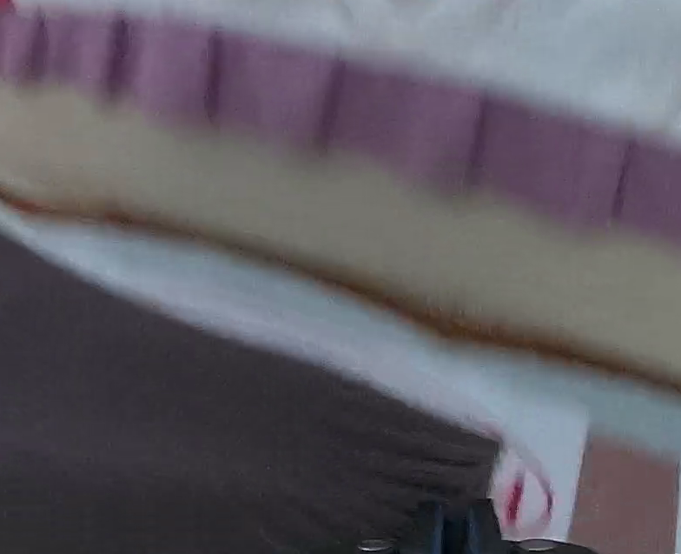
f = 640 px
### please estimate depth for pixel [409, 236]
Roughly 11.9 inches

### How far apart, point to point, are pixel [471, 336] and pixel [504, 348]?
Roughly 0.6 inches

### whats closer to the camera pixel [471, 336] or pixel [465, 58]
Pixel [465, 58]

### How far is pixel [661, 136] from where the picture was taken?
Roughly 9.1 inches

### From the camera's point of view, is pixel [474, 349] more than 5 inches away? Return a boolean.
True

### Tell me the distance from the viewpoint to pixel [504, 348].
Roughly 10.9 inches

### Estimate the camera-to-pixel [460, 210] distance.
Roughly 11.3 inches

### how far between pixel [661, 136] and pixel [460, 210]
Roughly 3.7 inches

